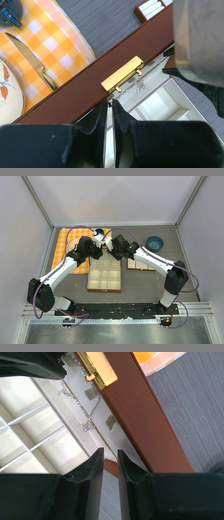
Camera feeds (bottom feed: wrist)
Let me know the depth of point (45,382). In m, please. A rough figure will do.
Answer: That's 0.21 m.
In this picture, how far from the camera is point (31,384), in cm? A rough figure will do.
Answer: That's 25 cm.
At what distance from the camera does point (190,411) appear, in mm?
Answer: 319 mm.
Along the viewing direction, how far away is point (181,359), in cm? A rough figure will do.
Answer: Approximately 29 cm.
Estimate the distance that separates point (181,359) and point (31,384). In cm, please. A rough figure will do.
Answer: Straight line: 31 cm.
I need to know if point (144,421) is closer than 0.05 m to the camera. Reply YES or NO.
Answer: NO
